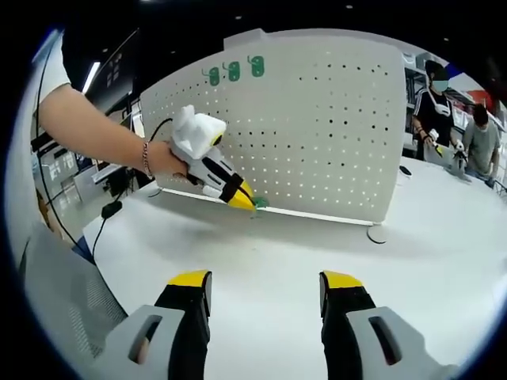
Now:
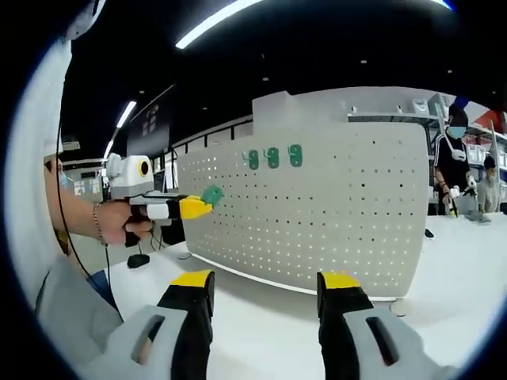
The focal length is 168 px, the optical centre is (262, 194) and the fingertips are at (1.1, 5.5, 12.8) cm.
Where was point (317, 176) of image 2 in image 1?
[280, 89]
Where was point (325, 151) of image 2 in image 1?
[289, 62]
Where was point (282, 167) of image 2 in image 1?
[243, 79]
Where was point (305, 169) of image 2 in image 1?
[267, 80]
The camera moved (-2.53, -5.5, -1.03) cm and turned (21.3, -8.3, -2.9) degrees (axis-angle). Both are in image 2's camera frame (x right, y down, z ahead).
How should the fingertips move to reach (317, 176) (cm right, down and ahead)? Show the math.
Match in image 1: (280, 89)
Lens distortion: too large to triangulate
Depth by eye ≈ 31.0 cm
Right of the camera ≈ 10.5 cm
Down from the camera ≈ -3.4 cm
From the fingertips = (right, down, depth) - fingertips = (10.5, -3.4, 31.0) - (1.1, 5.5, 12.8) = (9.4, -8.9, 18.2) cm
Is that point where the fingertips would close? no
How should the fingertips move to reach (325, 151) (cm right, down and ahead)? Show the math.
Match in image 1: (289, 62)
Lens distortion: too large to triangulate
Depth by eye ≈ 29.5 cm
Right of the camera ≈ 11.9 cm
Down from the camera ≈ -8.1 cm
From the fingertips = (right, down, depth) - fingertips = (11.9, -8.1, 29.5) - (1.1, 5.5, 12.8) = (10.8, -13.6, 16.7) cm
Is that point where the fingertips would close? no
